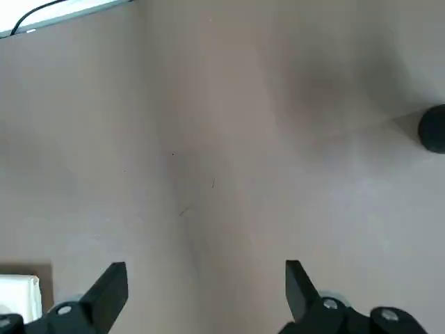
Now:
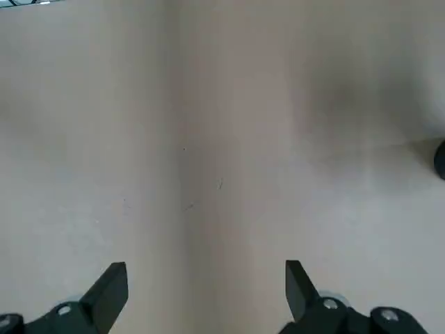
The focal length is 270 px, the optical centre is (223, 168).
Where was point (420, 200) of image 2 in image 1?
[411, 175]
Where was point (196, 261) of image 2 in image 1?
[199, 263]
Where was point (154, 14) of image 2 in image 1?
[127, 30]
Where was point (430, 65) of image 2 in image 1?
[400, 41]
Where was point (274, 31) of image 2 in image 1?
[244, 30]
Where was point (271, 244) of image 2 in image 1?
[270, 237]
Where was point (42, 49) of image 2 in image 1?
[25, 78]
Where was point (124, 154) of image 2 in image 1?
[116, 167]
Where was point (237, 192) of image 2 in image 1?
[230, 190]
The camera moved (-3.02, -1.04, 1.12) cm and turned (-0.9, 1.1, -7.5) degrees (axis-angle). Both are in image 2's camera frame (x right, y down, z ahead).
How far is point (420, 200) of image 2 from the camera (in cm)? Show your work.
In image 1: (411, 175)
Lens distortion: small
With the camera's turn undone = (411, 175) rotated by (0.9, -1.1, 7.5) degrees = (401, 195)
Shift in x = 401 − 420 = -19 px
Pixels from centre = 401 − 223 = 178 px
Depth = (focal length × move right − pixels from centre × move ahead) / shift = (270 × (-3.02) − 178 × 1.12) / (-19) = (-815.4 − 199.36) / (-19) = -1014.76 / (-19) = 53.4 cm
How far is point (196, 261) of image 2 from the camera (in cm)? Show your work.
In image 1: (199, 263)
Lens distortion: small
With the camera's turn undone = (199, 263) rotated by (0.9, -1.1, 7.5) degrees = (182, 254)
Shift in x = 182 − 196 = -14 px
Pixels from centre = 182 − 223 = -41 px
Depth = (focal length × move right − pixels from centre × move ahead) / shift = (270 × (-3.02) − (-41) × 1.12) / (-14) = (-815.4 − (-45.92)) / (-14) = -769.48 / (-14) = 55.0 cm
